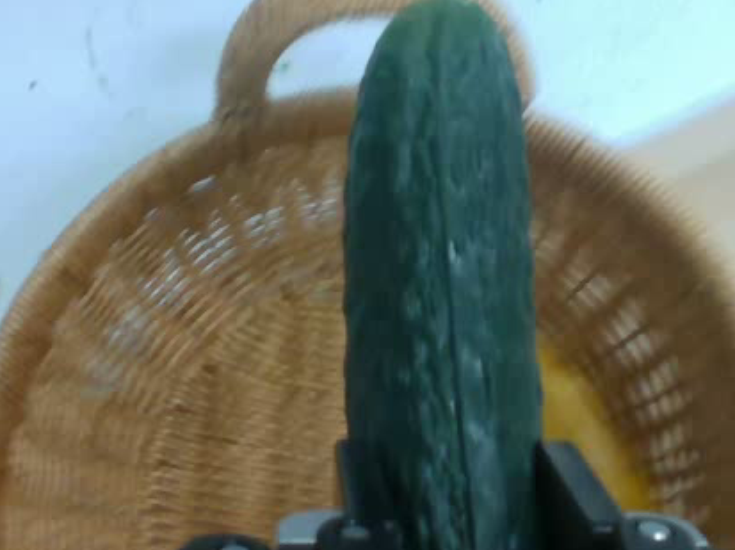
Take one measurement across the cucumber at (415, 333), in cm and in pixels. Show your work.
Real span ≈ 3.0 cm
Edges: (347, 339), (535, 325)
Span in pixels = √((535 - 347)² + (339 - 325)²) = 189 px
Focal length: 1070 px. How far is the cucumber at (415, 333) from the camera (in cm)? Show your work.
Depth = focal length × real span / span in pixels = 1070 × 3.0 / 189 = 17.0 cm
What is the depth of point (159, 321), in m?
0.421
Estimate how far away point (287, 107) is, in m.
0.387
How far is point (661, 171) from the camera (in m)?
0.434
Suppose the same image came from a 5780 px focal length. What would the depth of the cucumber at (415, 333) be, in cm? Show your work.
Depth = focal length × real span / span in pixels = 5780 × 3.0 / 189 = 91.7 cm
